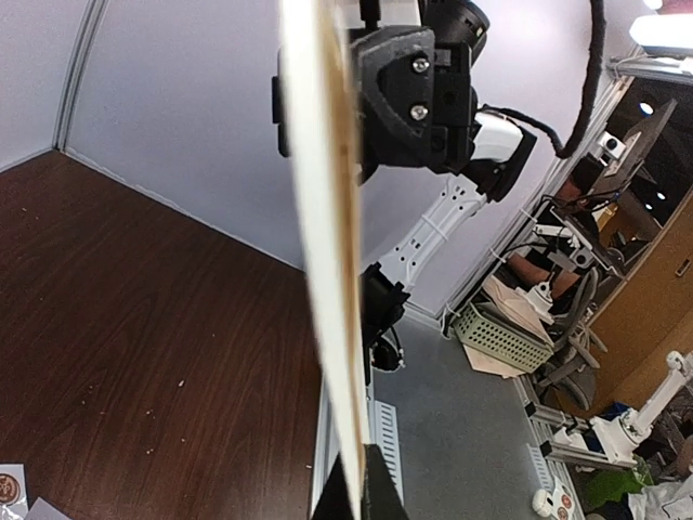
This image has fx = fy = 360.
(1) Not the pixel distance, the real one: how far is the spot at column 81, row 259 from the spot at column 198, row 501?
Solution: 38 cm.
(2) By how much does the camera's distance to the spot at column 81, row 259 exceed its distance to the spot at column 371, row 479?
Solution: 37 cm.
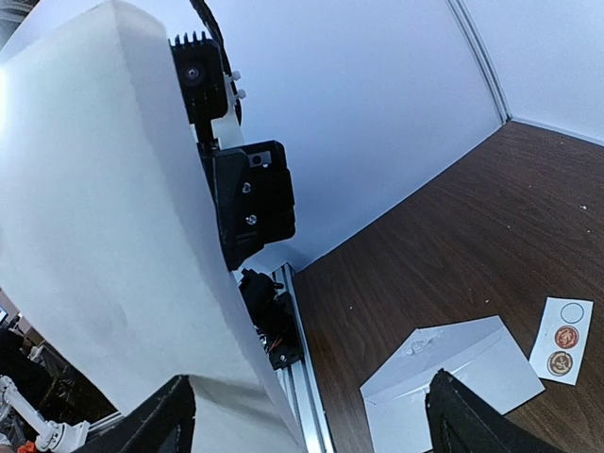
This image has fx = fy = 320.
(3) Not the pixel distance, the real one: how far is the spot at column 363, row 198 from the spot at column 516, row 352?
Solution: 51 cm.
(4) By how much does the camera's distance to the spot at column 363, row 198 exceed its distance to the spot at column 251, row 208?
Solution: 56 cm.
